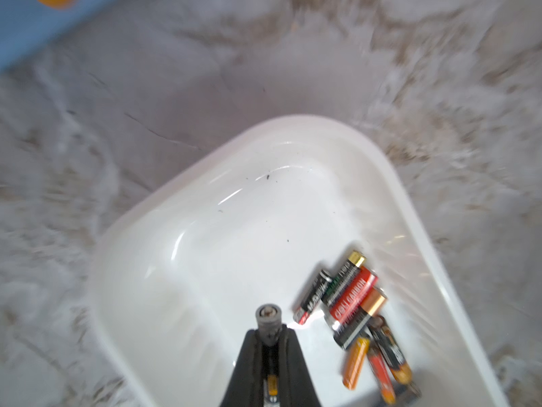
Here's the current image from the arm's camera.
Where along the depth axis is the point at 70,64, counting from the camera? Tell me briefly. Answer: Looks like 16.2 cm.
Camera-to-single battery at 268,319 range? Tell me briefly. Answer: About 9.2 cm from the camera.
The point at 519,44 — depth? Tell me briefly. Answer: Around 15.4 cm.
